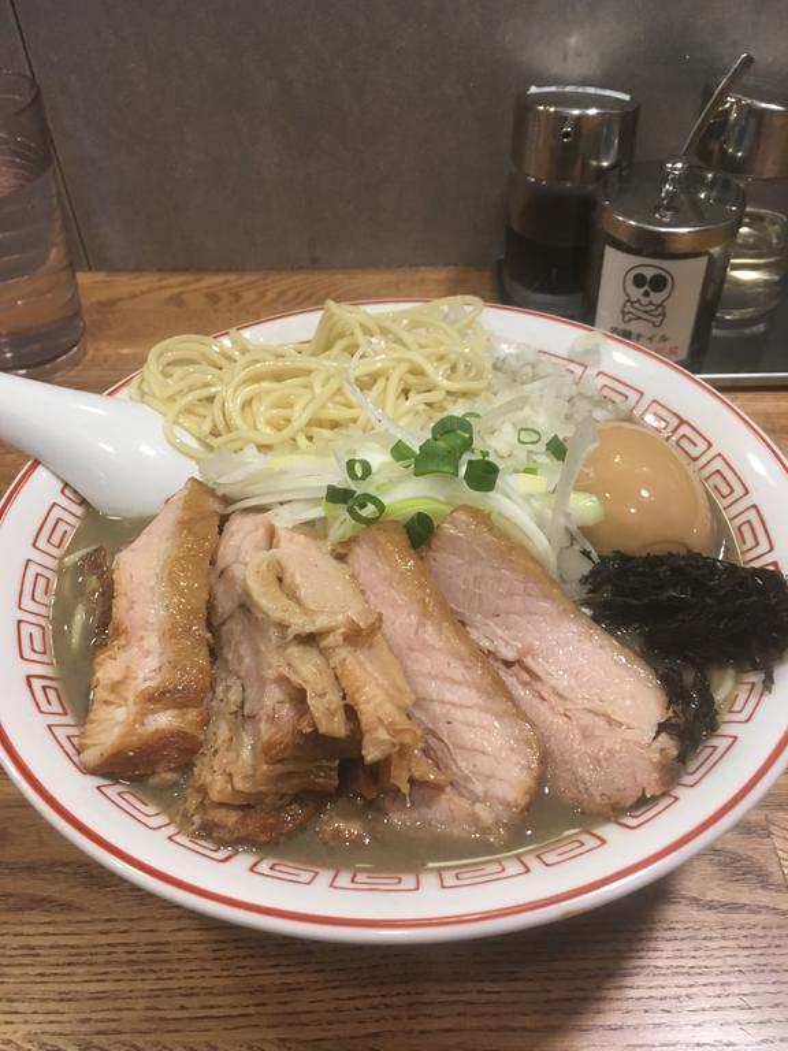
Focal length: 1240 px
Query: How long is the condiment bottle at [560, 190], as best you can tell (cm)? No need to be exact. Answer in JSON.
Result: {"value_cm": 11}
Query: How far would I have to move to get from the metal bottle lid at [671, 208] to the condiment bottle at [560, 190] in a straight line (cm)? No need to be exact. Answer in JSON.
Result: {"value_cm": 7}
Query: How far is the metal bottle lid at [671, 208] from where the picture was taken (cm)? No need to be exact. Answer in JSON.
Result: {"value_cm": 58}
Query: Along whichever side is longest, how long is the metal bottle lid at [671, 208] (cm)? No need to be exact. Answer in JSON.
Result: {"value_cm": 7}
